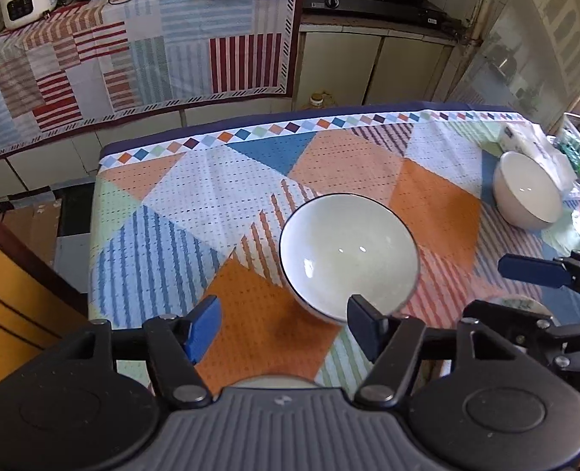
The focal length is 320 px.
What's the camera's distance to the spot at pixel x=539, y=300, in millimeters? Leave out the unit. 306
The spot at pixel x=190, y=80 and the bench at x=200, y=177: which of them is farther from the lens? spot at pixel x=190, y=80
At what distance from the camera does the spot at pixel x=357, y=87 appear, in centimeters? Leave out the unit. 122.1
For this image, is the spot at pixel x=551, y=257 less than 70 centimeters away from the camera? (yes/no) yes
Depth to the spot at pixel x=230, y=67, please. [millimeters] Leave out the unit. 994
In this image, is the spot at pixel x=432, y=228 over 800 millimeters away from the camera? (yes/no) no
